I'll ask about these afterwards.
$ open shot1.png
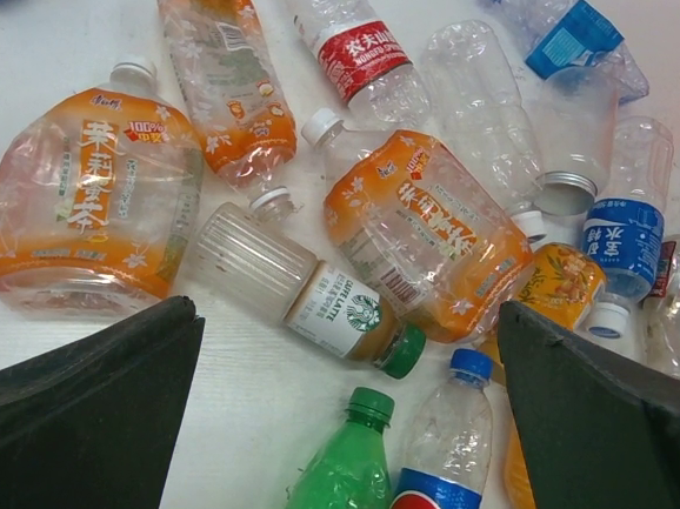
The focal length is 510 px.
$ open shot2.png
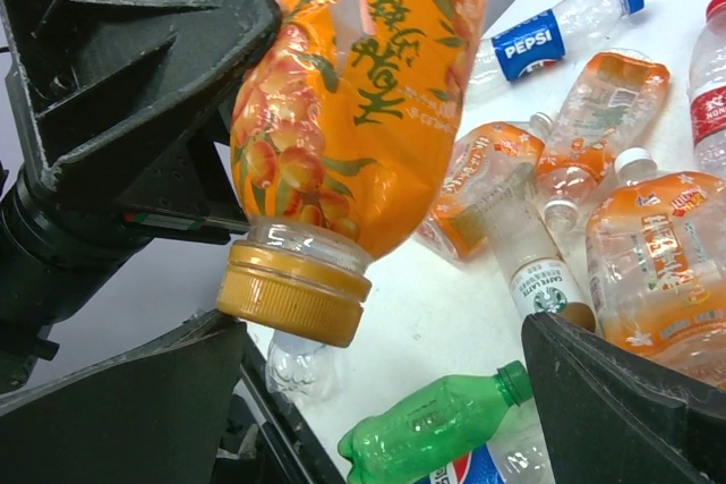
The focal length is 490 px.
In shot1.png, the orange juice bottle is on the left.
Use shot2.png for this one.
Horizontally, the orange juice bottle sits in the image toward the right.
